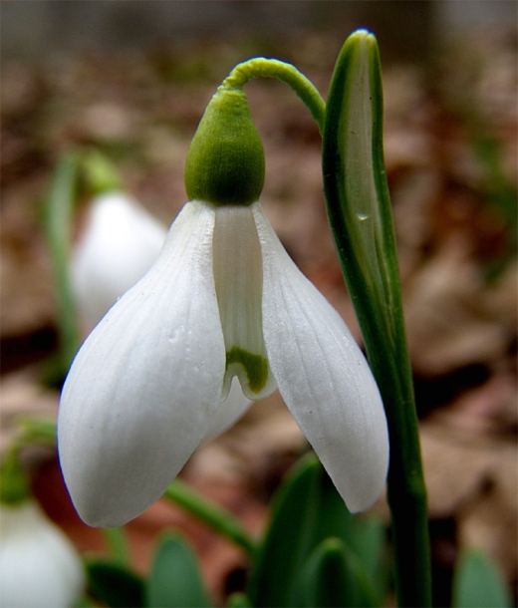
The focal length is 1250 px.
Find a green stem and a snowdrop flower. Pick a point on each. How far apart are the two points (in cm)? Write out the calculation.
Green stem: pixel (379, 290), depth ≈ 8.3 cm
Snowdrop flower: pixel (213, 345), depth ≈ 7.6 cm
Gap in the image plane ≈ 1.1 cm
Depth gap = 8.3 - 7.6 = 0.7 cm
Straight-line distance = sqrt(gap in the image plane^2 + depth gap^2) = sqrt(1.1^2 + 0.7^2) = 1.3 cm
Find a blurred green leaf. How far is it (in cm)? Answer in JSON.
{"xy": [306, 531], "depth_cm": 11.6}
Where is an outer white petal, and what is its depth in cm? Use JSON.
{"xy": [144, 381], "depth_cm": 7.4}
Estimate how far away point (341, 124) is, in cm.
8.0
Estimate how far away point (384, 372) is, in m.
0.083
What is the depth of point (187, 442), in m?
0.074
